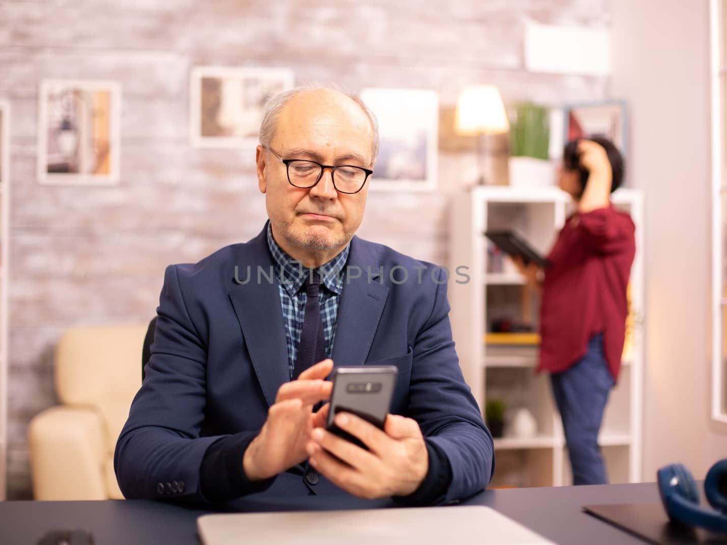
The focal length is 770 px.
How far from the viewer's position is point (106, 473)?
2.89 meters

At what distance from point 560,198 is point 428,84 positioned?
91 cm

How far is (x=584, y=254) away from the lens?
311 cm

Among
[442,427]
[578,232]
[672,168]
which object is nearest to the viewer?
[442,427]

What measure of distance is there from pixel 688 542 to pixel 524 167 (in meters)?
3.08

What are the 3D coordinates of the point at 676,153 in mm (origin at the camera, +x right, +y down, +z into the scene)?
(1440, -546, 3562)

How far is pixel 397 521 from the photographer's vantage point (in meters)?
0.95

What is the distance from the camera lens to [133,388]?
3.28 metres

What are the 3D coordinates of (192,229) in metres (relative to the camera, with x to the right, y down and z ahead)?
(-0.84, -0.21, 3.74)

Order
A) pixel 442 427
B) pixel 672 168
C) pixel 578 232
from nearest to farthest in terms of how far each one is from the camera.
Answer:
pixel 442 427
pixel 578 232
pixel 672 168

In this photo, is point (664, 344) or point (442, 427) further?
point (664, 344)

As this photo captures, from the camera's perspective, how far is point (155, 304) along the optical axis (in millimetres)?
3727

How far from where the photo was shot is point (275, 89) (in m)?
3.79

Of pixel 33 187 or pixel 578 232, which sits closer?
pixel 578 232

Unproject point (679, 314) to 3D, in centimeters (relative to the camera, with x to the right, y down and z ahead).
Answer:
(143, 19, 350)

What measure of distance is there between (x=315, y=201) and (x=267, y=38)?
255 cm

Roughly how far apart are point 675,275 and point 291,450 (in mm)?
2911

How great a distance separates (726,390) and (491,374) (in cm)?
121

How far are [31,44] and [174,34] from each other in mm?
664

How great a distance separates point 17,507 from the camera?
1.04 m

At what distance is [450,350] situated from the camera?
1508mm

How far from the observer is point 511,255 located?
131 inches

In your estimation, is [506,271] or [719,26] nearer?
[719,26]
